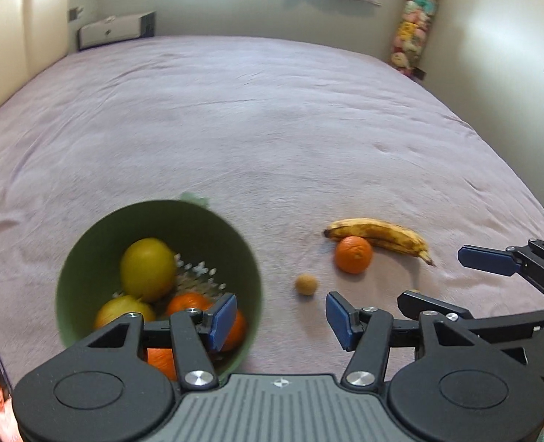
- How far does the spot at pixel (463,306) sit from the spot at pixel (135,343)? Answer in cm. Answer in a sentence.
- It comes to 40.8 cm.
- Is the spot at pixel (97,145) set back farther from the camera than the spot at pixel (483,142)? Return a boolean.
- False
- Which is nearer to us in this shot, the bed located at (279,133) or the spot at pixel (463,306)? Tell me briefly.
- The spot at pixel (463,306), it seems.
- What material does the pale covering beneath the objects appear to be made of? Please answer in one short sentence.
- The covering appears to be made of soft fabric.
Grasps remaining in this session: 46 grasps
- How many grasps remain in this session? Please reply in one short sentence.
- There are 46 grasps remaining in this session.
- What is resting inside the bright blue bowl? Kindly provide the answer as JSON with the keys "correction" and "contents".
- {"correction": "The bowl is green, not bright blue.", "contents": "yellow and orange fruit-like items"}
- Kindly provide the distance between the bed located at (279,133) and the spot at pixel (483,142). Answer in cm. Answer in a sentence.
- The distance is about 85.9 cm.
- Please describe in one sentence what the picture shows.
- The picture shows a green bowl holding yellow and orange fruit-like items on a pale, fabric-covered surface, with a banana-shaped object and other small round items beside it and black gripper parts in the foreground.
